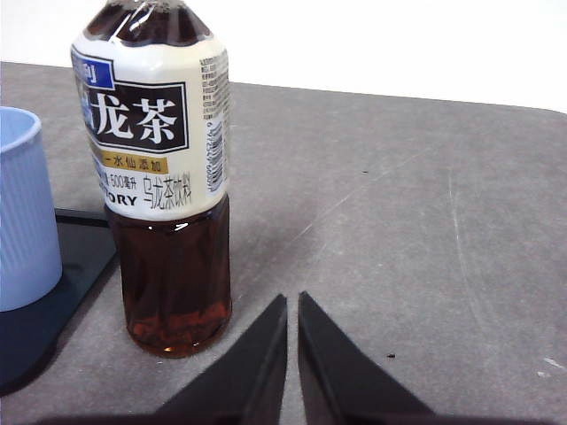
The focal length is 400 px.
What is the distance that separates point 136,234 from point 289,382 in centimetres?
11.9

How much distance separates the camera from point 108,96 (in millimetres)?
151

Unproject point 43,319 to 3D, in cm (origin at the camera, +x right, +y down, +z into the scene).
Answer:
(-15.1, 6.6, 24.5)

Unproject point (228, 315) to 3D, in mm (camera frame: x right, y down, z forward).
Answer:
(-39, 65, 250)

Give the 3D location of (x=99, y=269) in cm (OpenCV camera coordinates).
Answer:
(-13.3, 4.1, 28.1)

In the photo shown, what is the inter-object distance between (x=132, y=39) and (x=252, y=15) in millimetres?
533

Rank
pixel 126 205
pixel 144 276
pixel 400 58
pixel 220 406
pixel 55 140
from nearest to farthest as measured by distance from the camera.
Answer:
pixel 220 406 < pixel 126 205 < pixel 144 276 < pixel 55 140 < pixel 400 58

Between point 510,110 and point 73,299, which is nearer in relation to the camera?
point 73,299

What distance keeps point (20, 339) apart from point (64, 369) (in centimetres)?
3.4

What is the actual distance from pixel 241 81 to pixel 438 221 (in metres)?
0.44

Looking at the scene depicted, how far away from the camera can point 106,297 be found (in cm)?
26.9

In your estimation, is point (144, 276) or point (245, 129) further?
point (245, 129)

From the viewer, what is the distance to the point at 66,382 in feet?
0.71

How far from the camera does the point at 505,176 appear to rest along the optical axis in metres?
0.46

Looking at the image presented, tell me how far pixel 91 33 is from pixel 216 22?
1.751ft

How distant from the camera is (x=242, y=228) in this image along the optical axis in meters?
0.34

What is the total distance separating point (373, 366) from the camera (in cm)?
8.1

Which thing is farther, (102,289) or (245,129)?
(245,129)

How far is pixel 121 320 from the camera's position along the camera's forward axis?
25.5 cm

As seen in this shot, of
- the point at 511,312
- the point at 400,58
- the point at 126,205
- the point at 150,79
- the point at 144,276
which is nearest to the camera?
the point at 150,79

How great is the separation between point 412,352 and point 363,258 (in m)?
0.09

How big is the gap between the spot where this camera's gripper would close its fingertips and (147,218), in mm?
90

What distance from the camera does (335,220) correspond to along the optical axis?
36.3 cm

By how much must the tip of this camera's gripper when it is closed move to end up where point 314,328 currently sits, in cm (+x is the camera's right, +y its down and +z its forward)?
(0.5, -0.1, -2.7)

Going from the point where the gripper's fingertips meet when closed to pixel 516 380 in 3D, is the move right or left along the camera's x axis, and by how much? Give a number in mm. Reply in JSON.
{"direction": "right", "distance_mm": 135}

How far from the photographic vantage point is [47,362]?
0.23 meters

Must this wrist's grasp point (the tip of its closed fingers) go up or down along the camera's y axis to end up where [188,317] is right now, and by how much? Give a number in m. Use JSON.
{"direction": "down", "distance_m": 0.029}
